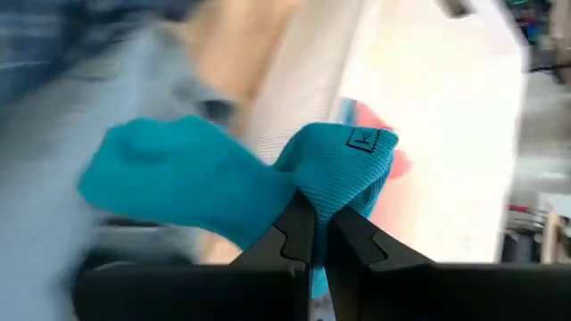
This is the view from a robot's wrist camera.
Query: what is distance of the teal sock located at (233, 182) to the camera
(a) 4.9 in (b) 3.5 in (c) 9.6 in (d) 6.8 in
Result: a
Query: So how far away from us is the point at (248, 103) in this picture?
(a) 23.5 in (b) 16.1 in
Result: b
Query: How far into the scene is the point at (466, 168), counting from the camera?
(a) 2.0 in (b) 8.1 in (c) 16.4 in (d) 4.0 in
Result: c
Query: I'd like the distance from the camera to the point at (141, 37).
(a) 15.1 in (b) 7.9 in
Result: b
